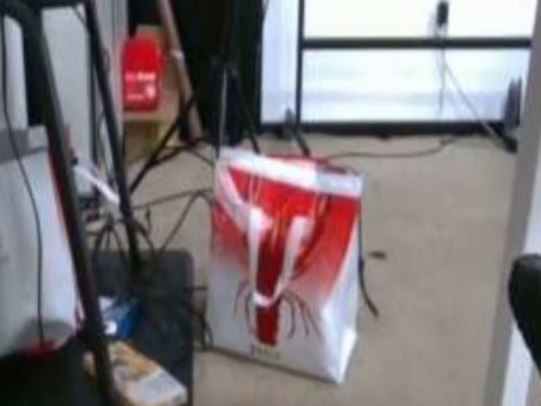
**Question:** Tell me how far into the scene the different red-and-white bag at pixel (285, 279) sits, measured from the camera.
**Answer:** About 134 centimetres from the camera.

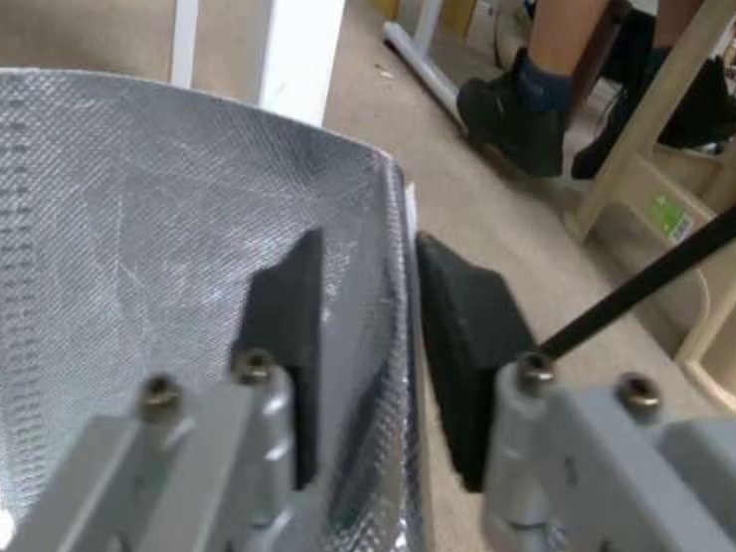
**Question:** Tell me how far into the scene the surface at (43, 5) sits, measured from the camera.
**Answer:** About 86 centimetres from the camera.

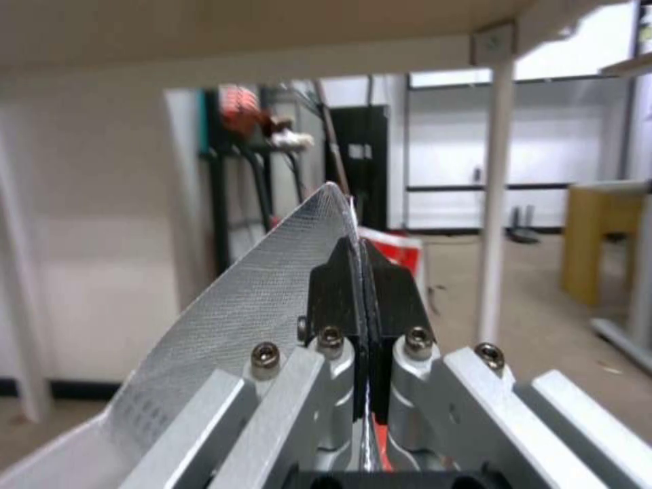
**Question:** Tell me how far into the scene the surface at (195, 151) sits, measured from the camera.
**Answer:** About 105 centimetres from the camera.

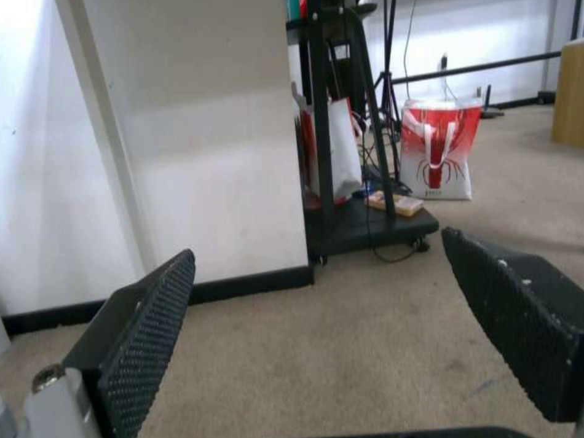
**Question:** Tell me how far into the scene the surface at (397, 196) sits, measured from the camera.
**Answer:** About 110 centimetres from the camera.

